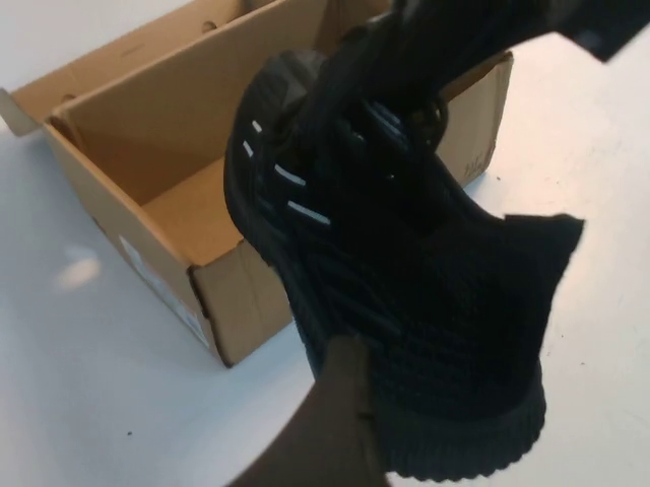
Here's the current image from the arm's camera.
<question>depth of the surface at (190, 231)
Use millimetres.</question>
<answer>573 millimetres.</answer>
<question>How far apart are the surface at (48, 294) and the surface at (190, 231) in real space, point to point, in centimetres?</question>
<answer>13.3 centimetres.</answer>
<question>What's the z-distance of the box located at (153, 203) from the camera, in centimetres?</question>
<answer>60.0 centimetres.</answer>
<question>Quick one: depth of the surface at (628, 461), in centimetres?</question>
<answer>41.2 centimetres.</answer>
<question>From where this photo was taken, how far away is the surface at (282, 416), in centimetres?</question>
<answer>45.2 centimetres.</answer>
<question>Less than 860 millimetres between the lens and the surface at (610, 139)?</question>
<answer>Yes.</answer>
